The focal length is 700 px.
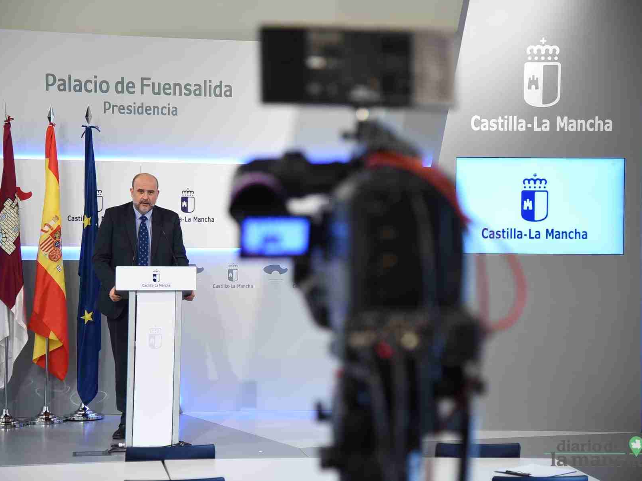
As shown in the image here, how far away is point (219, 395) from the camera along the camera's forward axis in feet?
19.9

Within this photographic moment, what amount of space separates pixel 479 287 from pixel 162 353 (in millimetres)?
2809

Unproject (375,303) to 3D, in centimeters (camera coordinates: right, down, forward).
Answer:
(8, 9, 104)

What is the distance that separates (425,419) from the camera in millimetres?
1078

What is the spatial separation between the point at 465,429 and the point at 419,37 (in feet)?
2.10

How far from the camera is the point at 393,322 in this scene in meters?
1.02

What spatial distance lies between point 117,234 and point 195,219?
1.17m

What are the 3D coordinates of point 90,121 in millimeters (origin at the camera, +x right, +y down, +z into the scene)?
(-1836, -951, 5572)

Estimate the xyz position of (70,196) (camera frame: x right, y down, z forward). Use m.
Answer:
(-2.08, -0.36, 5.81)

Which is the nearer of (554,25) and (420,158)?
(420,158)

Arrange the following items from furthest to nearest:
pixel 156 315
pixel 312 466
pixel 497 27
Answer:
pixel 497 27, pixel 156 315, pixel 312 466

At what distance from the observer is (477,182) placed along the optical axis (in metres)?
5.77

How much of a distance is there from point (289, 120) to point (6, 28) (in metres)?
2.45

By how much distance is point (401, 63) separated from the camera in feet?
3.83

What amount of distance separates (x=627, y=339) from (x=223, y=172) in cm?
366

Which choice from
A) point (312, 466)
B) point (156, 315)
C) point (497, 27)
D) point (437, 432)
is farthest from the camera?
point (497, 27)

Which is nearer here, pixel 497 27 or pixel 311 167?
pixel 311 167

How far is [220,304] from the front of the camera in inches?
239

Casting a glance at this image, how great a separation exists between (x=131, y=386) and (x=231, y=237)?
2.19m

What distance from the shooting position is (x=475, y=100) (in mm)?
5798

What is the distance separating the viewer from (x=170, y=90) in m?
6.00

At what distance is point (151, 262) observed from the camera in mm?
4842

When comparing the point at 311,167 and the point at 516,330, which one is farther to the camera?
the point at 516,330
